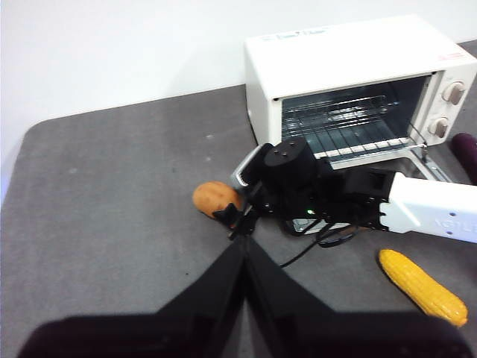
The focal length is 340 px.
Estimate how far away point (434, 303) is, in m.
0.45
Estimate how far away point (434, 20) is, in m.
0.93
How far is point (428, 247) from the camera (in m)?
0.55
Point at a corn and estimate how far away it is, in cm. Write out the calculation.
Location: (429, 294)
Endpoints: (413, 299), (430, 277)
Apparent size = √((430 - 413)² + (299 - 277)²) = 28 px
Physical size ≈ 4.0 cm
Depth = focal length × physical size / apparent size = 340 × 4.0 / 28 = 48.6 cm
